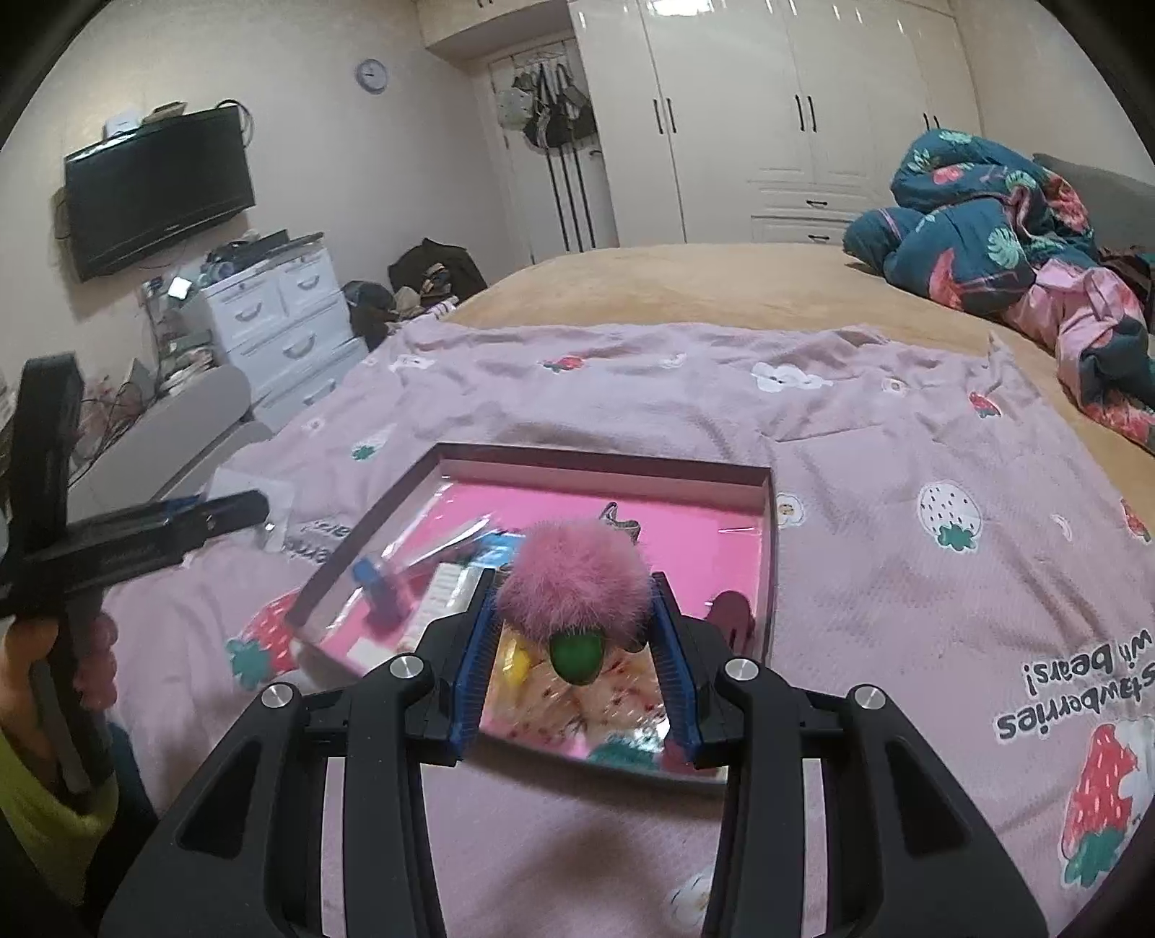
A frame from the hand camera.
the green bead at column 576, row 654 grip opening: 0.5 inches
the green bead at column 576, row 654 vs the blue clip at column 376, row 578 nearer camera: The green bead
